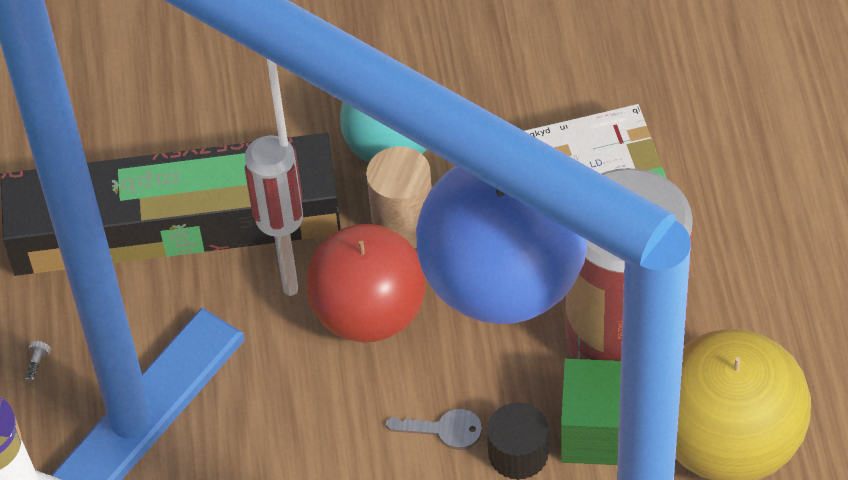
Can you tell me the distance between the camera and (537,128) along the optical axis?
1.52 metres

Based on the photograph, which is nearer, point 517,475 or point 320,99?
point 517,475

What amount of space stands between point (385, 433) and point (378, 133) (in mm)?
177

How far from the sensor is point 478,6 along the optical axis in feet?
5.28

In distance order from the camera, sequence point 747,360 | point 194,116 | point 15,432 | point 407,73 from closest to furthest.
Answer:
point 407,73, point 15,432, point 747,360, point 194,116

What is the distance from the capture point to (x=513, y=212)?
0.99m

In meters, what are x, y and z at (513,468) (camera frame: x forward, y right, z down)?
(1.417, 0.048, 0.123)

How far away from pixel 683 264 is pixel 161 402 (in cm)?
56.1

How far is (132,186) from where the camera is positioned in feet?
4.91

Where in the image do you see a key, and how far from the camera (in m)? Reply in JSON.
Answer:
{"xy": [445, 428], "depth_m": 1.442}

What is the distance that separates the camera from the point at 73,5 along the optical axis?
162.3 cm

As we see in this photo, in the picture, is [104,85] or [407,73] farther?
[104,85]

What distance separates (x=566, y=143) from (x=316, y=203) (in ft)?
0.49

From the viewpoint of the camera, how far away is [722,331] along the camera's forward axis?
1.40 meters

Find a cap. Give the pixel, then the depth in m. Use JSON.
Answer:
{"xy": [518, 440], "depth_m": 1.409}

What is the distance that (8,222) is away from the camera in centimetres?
148.7

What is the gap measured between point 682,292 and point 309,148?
571 mm

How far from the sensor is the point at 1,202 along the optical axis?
4.909 feet

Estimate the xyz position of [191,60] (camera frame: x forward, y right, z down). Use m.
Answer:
(1.595, -0.141, -0.109)
